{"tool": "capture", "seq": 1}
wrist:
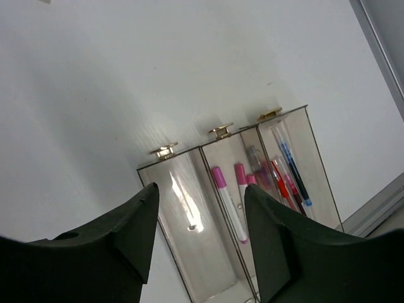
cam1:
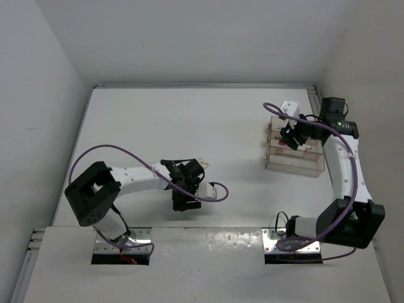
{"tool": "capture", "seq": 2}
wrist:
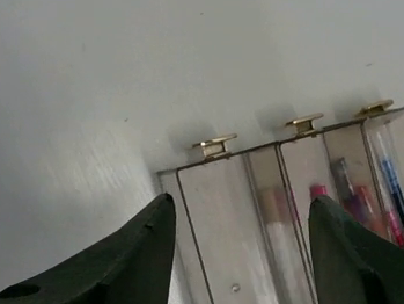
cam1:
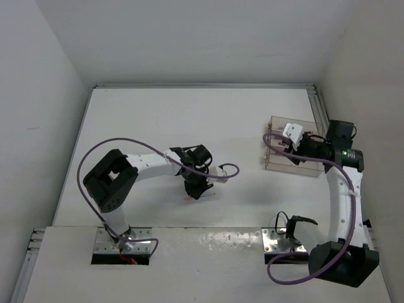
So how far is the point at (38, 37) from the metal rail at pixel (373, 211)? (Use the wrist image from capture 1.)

Just about 604mm.

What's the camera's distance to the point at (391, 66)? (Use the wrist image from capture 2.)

The camera is 450mm from the point at (391, 66).

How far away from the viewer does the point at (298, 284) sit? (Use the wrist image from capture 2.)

Close to 396mm.

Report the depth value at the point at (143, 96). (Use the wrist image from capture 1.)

Roughly 343mm.

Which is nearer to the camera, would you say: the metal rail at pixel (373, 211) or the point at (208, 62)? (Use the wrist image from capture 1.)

I'd say the point at (208, 62).

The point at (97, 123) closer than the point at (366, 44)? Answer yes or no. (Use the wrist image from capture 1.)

yes

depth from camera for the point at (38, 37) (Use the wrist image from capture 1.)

It's 310mm away.

